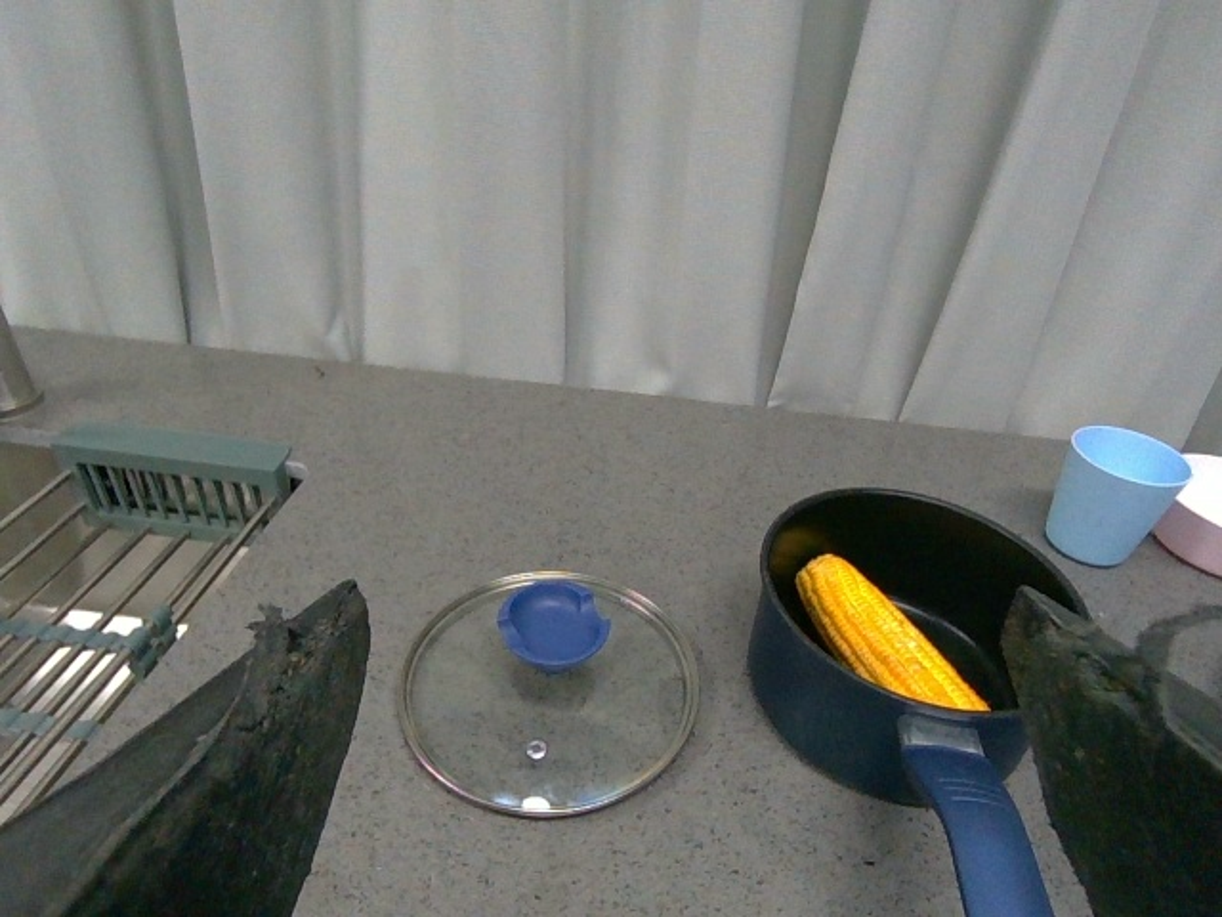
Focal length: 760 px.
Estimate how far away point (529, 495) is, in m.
0.591
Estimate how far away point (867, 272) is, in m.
0.639
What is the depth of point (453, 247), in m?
0.684
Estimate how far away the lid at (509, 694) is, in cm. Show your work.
True size ≈ 16.7 cm
Edge pixels: (400, 694), (697, 694)
Apparent size = 697 - 400 = 297 px
Depth = focal length * true size / apparent size = 760 * 16.7 / 297 = 42.7 cm
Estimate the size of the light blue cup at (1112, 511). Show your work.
True size ≈ 10.3 cm
Edge pixels: (1095, 564), (1139, 432)
Apparent size = sqrt((1139 - 1095)^2 + (564 - 432)^2) = 139 px
